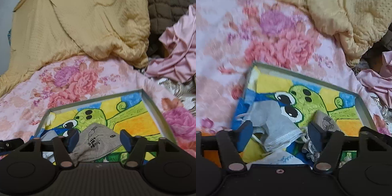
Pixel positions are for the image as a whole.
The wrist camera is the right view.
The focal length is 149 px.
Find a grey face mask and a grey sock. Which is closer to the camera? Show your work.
Grey face mask: at (273, 120), depth ≈ 23.9 cm
Grey sock: at (326, 122), depth ≈ 30.9 cm
Compare the depths: 23.9 < 30.9
Closer to the camera: grey face mask
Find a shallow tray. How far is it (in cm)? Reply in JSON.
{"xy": [365, 108], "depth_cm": 40.7}
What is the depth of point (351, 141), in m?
0.086
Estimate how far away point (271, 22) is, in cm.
47.9
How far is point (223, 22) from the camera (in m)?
0.363
